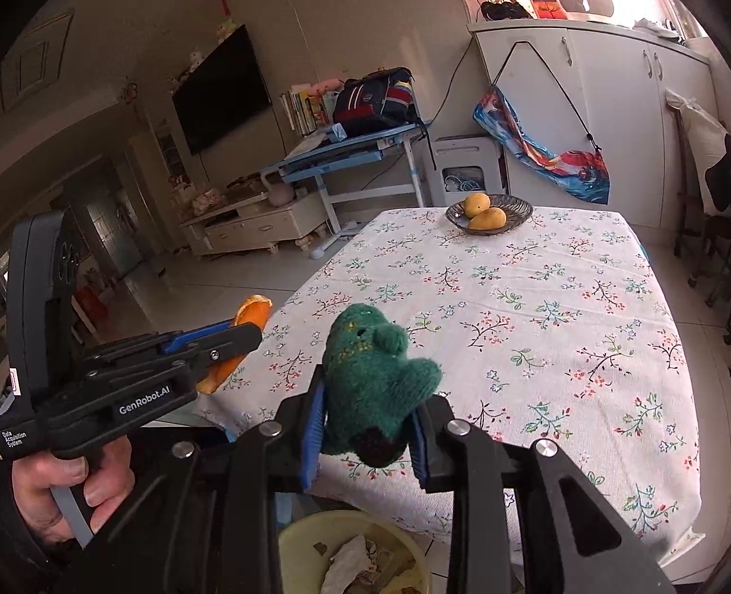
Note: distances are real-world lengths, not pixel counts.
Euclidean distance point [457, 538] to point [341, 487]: 178 mm
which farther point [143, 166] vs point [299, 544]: Point [143, 166]
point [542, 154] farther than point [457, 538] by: 878 mm
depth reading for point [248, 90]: 1531 mm
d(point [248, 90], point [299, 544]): 2299 mm
